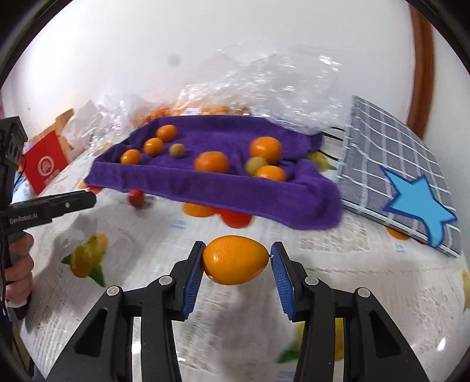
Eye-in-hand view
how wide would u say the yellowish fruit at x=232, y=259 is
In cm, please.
approx. 3.9 cm
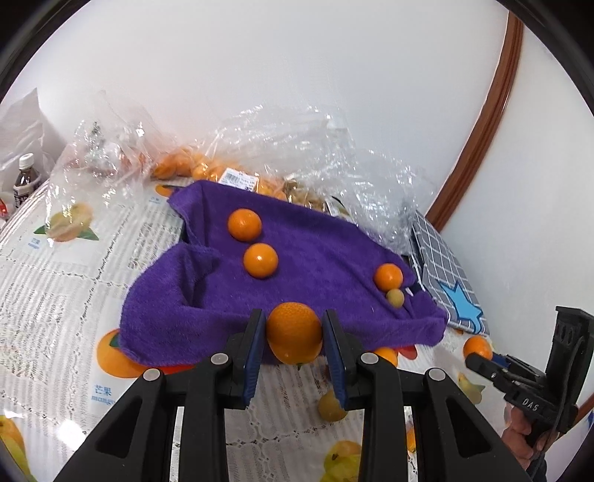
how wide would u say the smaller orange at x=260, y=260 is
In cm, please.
approx. 3.4 cm
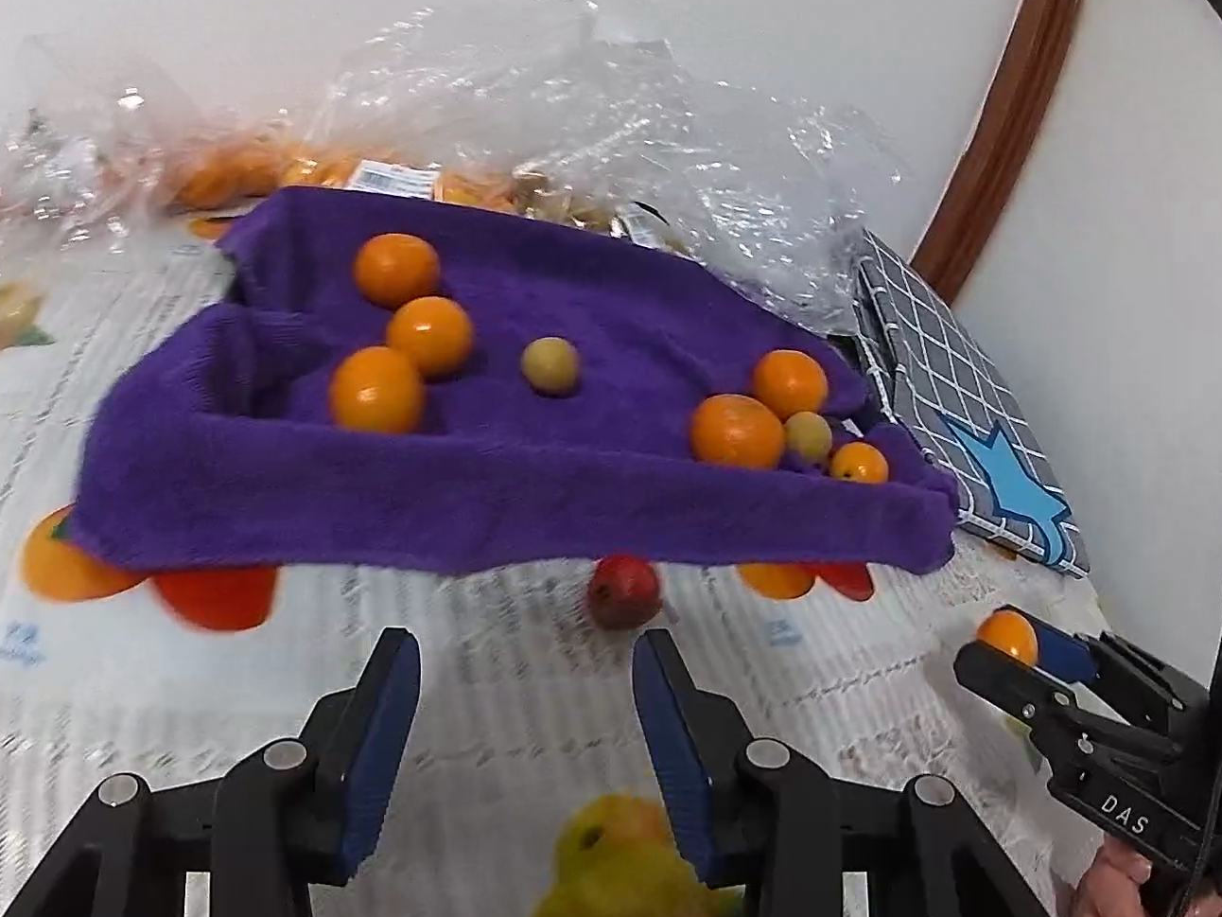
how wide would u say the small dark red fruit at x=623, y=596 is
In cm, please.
approx. 2.2 cm
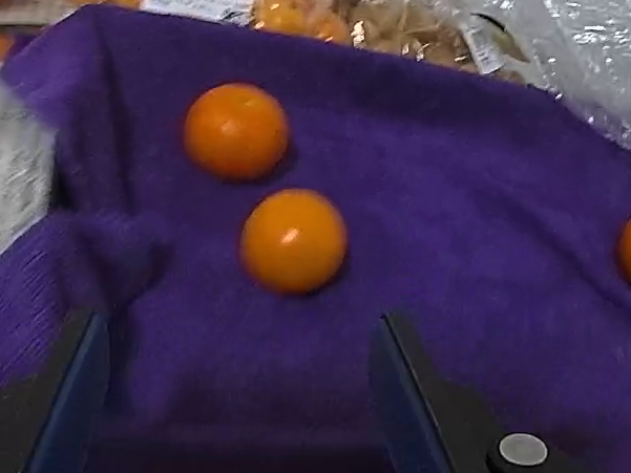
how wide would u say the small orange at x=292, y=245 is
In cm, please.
approx. 3.5 cm
